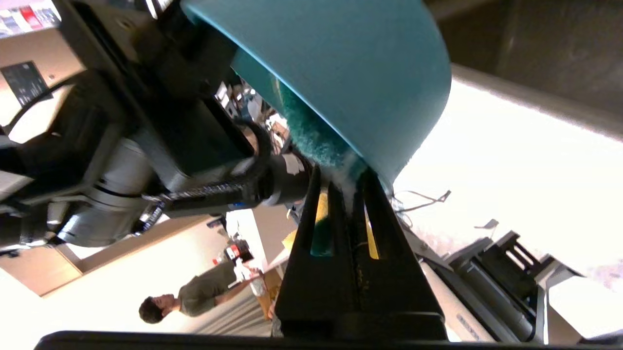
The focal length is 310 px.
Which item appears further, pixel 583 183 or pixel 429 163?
pixel 429 163

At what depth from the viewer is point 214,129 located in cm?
16.4

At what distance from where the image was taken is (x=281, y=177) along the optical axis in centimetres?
46.8

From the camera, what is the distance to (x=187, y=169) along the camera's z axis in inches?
5.64

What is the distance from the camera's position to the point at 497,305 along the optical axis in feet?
1.368

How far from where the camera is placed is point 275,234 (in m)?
1.821

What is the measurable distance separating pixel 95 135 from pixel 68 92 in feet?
0.077

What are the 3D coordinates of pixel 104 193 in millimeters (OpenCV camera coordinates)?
(-122, 11, 183)

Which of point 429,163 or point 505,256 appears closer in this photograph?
point 429,163

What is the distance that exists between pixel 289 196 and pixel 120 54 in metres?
0.356

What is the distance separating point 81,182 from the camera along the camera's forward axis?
6.36 inches

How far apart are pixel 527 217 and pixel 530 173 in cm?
3.5

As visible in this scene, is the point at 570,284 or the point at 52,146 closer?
the point at 52,146

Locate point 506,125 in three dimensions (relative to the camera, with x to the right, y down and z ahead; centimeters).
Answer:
(12.3, -3.1, 19.9)

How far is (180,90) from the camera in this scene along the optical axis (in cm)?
15.1

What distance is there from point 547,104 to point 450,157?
8.2 cm

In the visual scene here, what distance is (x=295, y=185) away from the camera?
1.596 feet

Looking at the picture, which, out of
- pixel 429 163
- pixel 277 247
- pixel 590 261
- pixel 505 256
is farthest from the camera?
pixel 277 247

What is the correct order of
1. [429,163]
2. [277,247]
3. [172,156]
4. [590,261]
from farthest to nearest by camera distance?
[277,247] > [429,163] > [590,261] > [172,156]

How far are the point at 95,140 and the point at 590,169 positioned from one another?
0.258 meters

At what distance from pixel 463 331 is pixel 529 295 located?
0.371 metres

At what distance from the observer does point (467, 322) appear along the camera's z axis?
359 mm

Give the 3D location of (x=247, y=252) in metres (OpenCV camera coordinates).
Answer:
(-0.426, 0.504, 2.026)
